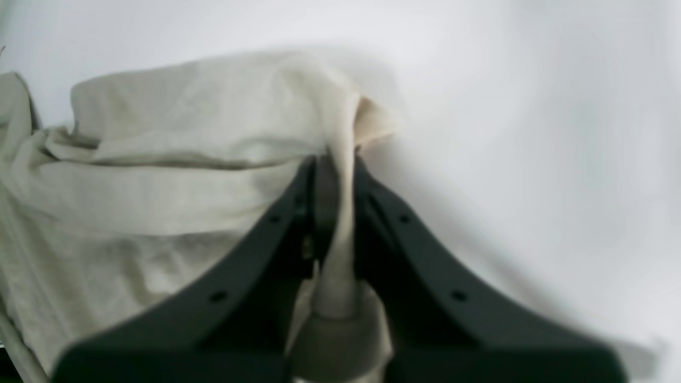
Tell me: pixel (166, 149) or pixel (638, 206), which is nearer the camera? pixel (638, 206)
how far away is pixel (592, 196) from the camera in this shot 3.8 inches
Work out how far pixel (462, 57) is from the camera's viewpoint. 4.5 inches
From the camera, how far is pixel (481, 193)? 4.4 inches
